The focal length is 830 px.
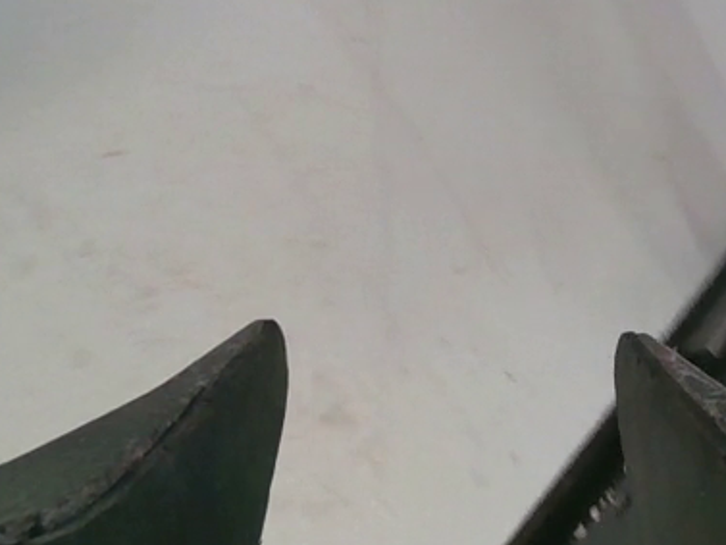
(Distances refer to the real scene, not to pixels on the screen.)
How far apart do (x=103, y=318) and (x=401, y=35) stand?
0.628ft

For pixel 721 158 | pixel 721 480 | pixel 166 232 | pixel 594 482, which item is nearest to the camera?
pixel 721 480

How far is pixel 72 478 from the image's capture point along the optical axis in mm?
87

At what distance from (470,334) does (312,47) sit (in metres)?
0.152

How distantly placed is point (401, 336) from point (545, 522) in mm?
123

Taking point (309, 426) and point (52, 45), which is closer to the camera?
point (52, 45)

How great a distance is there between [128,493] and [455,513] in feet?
1.026

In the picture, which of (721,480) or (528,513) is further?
(528,513)

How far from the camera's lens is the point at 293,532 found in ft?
1.113

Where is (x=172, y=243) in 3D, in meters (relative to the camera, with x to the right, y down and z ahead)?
(-0.073, -0.011, 0.330)

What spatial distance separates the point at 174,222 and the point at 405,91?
0.427 ft

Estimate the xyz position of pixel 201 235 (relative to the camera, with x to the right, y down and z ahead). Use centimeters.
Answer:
(-6.3, -1.5, 33.6)

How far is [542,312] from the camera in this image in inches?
16.51

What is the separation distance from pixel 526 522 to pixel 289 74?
23.8 centimetres

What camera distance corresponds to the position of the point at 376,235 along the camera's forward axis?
376 mm

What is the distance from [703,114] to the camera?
508mm

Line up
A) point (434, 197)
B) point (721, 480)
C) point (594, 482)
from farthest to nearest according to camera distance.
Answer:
point (594, 482), point (434, 197), point (721, 480)

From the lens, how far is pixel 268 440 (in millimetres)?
146

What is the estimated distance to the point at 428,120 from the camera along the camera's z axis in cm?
39.8

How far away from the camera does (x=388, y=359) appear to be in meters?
0.371

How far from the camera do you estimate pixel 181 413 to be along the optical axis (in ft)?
0.348

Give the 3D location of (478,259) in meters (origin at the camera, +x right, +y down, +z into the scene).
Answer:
(0.057, -0.007, 0.403)

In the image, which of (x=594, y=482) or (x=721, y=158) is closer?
(x=594, y=482)
